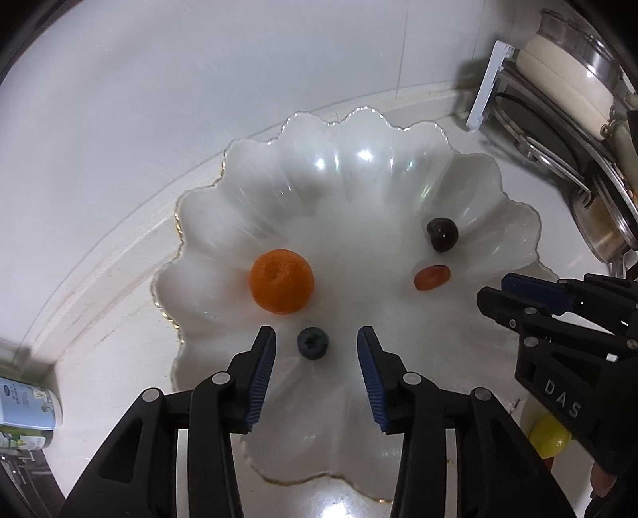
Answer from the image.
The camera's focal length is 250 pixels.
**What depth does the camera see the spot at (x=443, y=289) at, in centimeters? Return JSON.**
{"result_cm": 18.3}

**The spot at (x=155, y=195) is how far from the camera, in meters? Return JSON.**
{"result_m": 0.173}

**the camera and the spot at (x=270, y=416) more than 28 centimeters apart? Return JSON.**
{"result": false}

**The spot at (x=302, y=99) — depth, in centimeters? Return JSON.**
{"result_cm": 18.5}

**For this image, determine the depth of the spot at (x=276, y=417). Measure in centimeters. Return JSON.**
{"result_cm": 12.5}

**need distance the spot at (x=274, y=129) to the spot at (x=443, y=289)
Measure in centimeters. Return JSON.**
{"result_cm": 20.4}

